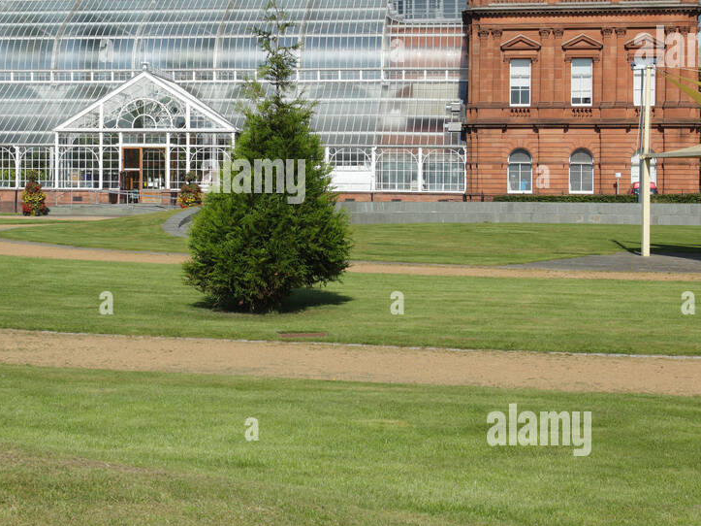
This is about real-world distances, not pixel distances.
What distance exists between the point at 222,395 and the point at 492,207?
37.2 metres

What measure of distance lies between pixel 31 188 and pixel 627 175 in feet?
111

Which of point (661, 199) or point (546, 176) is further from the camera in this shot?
point (546, 176)

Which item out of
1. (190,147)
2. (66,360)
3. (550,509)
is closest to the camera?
(550,509)

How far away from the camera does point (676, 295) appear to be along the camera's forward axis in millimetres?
26888

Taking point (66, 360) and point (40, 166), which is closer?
point (66, 360)

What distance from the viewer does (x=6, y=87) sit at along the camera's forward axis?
71.9 m

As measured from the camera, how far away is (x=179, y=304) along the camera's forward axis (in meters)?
24.9

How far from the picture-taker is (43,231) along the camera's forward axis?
139 feet

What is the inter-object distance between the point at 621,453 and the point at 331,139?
55995mm

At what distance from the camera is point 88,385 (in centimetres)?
1443

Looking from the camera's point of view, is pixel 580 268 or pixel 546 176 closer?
pixel 580 268

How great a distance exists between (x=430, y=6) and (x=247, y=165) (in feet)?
186

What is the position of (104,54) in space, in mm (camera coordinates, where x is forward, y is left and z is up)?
(73595, 17071, 14443)

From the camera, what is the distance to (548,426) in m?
12.1

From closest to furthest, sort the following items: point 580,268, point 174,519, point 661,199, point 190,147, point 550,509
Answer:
point 174,519 → point 550,509 → point 580,268 → point 661,199 → point 190,147

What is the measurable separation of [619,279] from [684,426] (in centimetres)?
1876

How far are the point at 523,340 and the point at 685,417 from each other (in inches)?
288

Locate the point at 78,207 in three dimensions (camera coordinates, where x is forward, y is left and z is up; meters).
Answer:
(57.68, 14.77, 3.01)

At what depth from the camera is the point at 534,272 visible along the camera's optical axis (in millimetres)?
32380

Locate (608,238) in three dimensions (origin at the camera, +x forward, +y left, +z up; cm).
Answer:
(4319, -998, 98)

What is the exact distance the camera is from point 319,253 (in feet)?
77.4

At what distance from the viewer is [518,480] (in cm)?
983
